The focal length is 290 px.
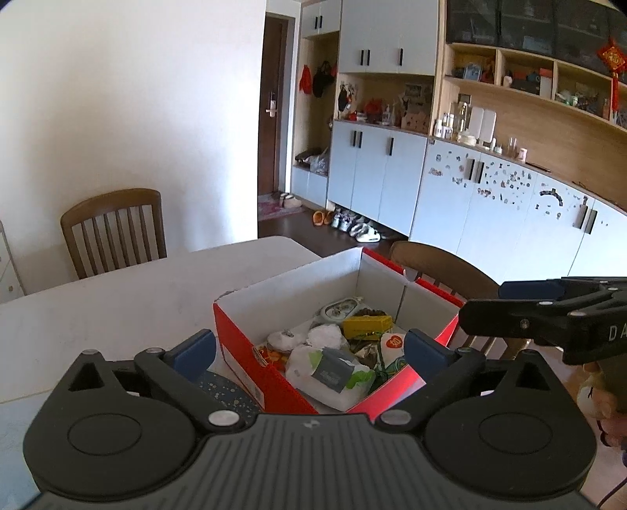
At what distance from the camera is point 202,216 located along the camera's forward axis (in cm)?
134.7

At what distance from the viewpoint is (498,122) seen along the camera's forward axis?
5.222 ft

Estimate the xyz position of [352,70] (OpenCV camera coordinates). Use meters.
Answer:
(0.359, -1.616, 2.102)

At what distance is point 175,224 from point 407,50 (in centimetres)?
195.1

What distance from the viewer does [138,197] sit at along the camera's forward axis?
3.345 feet

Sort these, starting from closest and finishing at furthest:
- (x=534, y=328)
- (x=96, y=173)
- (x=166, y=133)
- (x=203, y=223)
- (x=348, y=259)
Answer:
1. (x=534, y=328)
2. (x=348, y=259)
3. (x=96, y=173)
4. (x=166, y=133)
5. (x=203, y=223)

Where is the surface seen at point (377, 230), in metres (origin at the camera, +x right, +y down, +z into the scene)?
(0.587, -0.271, 2.527)

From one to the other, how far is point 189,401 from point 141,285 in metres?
0.564

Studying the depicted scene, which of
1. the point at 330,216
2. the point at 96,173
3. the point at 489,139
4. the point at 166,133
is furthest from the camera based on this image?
the point at 330,216

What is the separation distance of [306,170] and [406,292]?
106.90 inches

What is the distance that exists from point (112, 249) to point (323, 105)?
2698mm

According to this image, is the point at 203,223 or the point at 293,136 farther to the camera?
the point at 293,136

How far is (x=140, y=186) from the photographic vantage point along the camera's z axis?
42.76 inches

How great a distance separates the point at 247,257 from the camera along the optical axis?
2.169ft

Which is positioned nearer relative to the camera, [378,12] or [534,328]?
[534,328]

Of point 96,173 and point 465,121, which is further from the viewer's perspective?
point 465,121

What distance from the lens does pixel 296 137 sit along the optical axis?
3.016 meters

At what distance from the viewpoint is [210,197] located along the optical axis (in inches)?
52.33

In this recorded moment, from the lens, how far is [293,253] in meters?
0.698

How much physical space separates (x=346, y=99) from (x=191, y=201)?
1.882 m

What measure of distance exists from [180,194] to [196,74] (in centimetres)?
55.1

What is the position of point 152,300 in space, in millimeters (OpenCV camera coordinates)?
(-298, 74, 497)

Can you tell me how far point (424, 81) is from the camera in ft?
6.155
